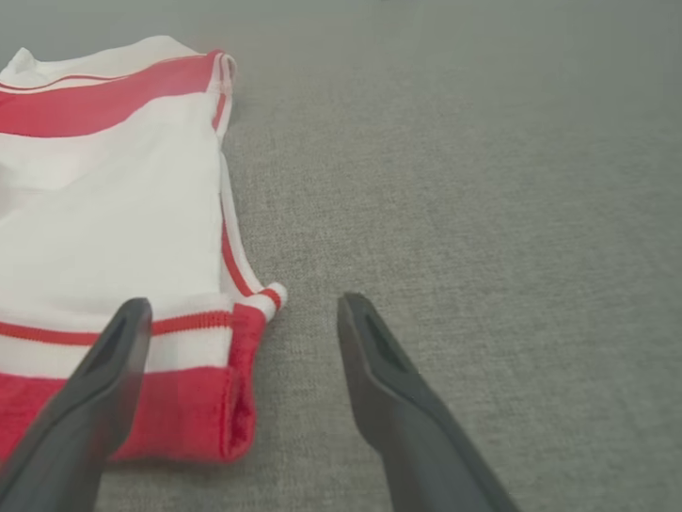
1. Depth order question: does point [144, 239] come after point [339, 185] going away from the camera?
No
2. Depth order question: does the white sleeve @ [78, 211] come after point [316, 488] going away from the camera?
Yes
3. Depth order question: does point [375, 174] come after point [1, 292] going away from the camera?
Yes
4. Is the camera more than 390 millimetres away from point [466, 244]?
No
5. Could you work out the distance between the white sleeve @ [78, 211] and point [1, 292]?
About 39 millimetres, straight-line.
